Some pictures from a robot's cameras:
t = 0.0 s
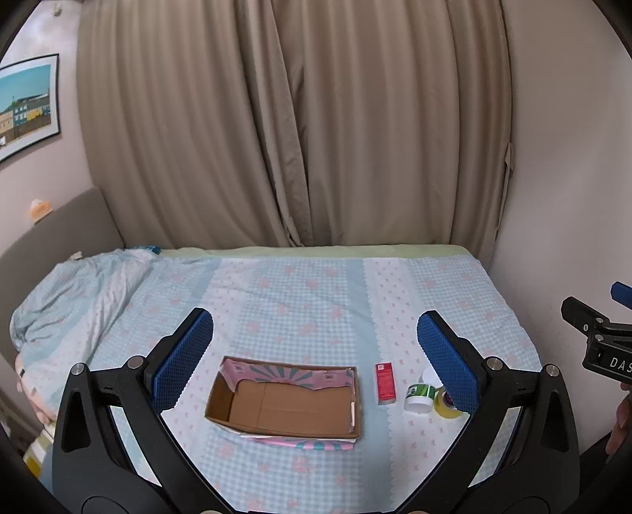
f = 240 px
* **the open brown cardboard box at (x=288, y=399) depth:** 49.7 cm
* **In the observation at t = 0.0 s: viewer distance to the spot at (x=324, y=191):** 99.9 cm
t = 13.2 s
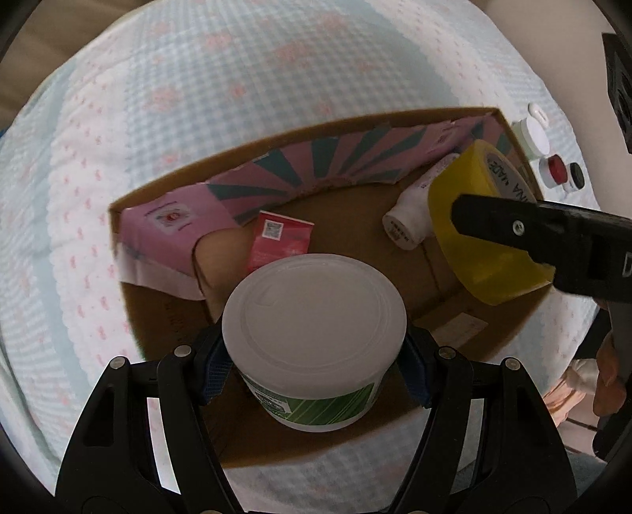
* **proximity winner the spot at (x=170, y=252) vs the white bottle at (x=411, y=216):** the spot at (x=170, y=252)
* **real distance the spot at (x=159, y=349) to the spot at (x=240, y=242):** 11.2 cm
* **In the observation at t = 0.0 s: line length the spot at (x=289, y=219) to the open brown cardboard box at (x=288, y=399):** 72.6 cm
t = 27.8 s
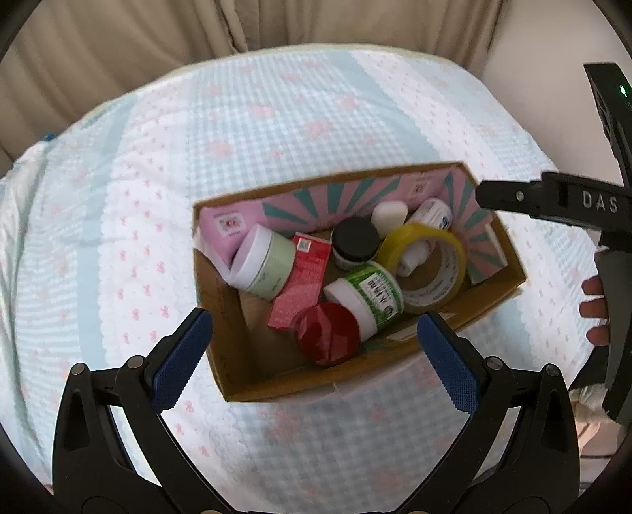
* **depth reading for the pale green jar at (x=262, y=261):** 21.1 cm
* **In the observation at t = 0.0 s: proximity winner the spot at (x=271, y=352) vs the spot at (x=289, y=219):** the spot at (x=271, y=352)
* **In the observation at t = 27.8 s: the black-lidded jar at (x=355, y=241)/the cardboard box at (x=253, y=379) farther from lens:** the black-lidded jar
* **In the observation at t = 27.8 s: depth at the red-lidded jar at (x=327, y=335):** 18.7 cm
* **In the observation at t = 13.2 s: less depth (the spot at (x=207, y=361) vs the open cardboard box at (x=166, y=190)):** the spot at (x=207, y=361)
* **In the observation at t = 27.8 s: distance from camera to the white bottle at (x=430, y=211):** 27.5 cm
